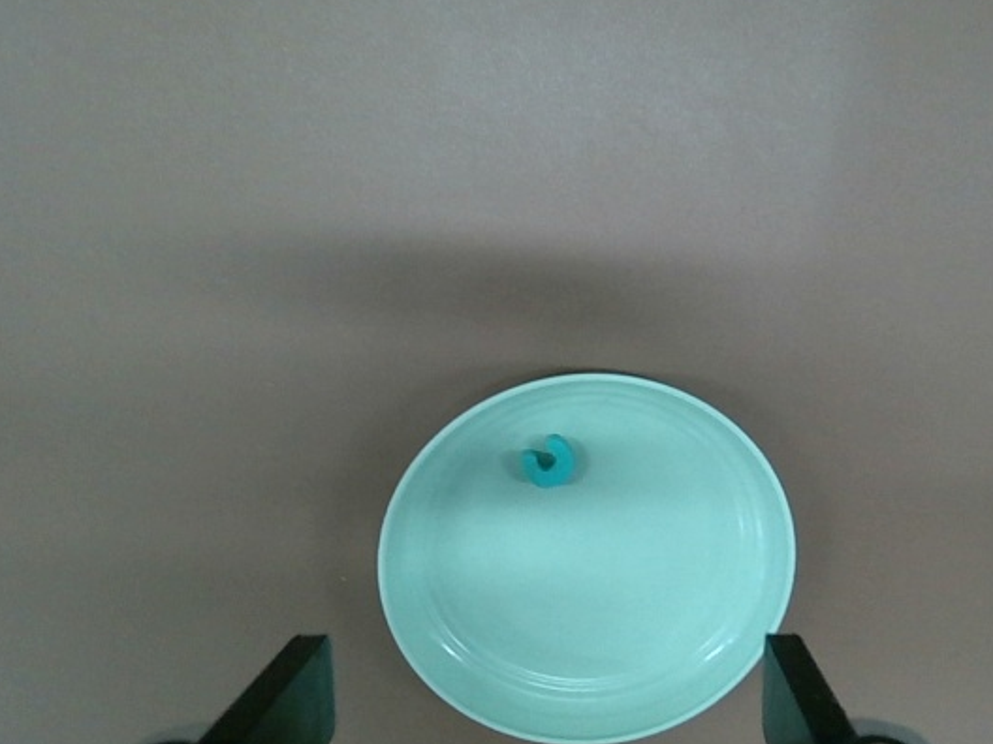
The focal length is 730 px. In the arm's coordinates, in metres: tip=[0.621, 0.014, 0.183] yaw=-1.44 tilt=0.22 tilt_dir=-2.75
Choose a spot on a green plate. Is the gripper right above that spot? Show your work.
Green plate: at (610, 667)
Going straight down, the gripper lands at: (550, 398)
Offset right in the image ≈ 0.026 m
Offset up in the image ≈ -0.151 m
Image right, in the arm's axes = (cos(yaw), sin(yaw)) = (cos(-1.44), sin(-1.44)) = (0.130, -0.991)
Image up, in the arm's axes = (-sin(yaw), cos(yaw)) = (0.991, 0.130)
Move = offset right × image right + offset up × image up = 0.026 × (0.130, -0.991) + (-0.151) × (0.991, 0.130) = (-0.146, -0.045) m
New position = tip + move = (0.621, 0.014) + (-0.146, -0.045) = (0.475, -0.031) m
Distance to move = √((-0.146)² + (-0.045)²) = 0.153 m
Lined up (within 0.02 m)? 0.153 ≥ 0.02, so no
